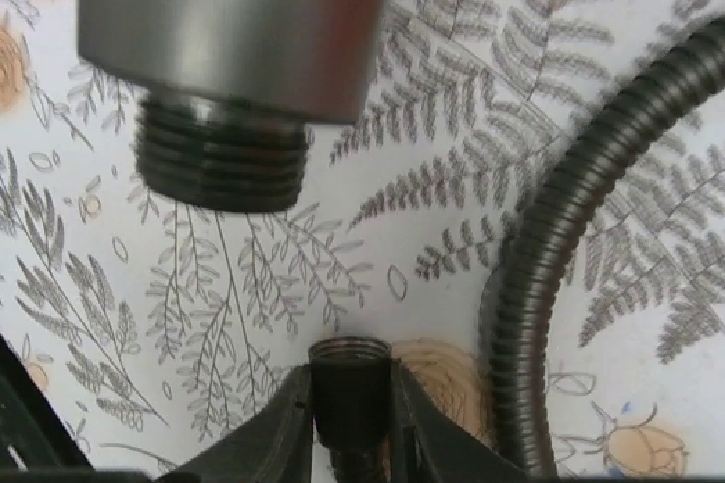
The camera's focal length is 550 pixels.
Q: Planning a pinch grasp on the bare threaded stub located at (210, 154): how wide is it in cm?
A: 1.2
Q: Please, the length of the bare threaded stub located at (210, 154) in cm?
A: 1.9
